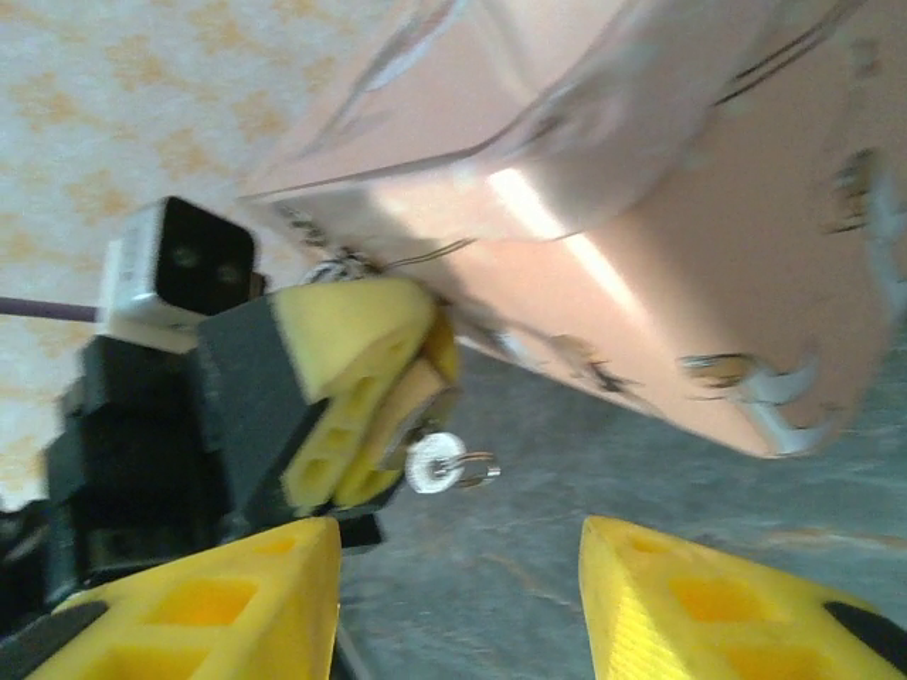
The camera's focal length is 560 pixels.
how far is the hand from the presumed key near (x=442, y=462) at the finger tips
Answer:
approx. 4.5 cm
